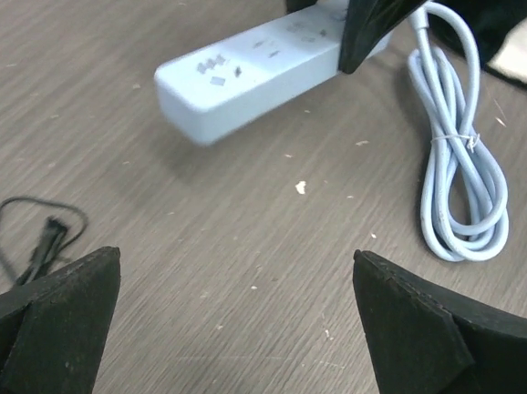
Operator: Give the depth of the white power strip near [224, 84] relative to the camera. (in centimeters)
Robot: 20.2 cm
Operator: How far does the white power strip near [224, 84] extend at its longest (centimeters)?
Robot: 11.3 cm
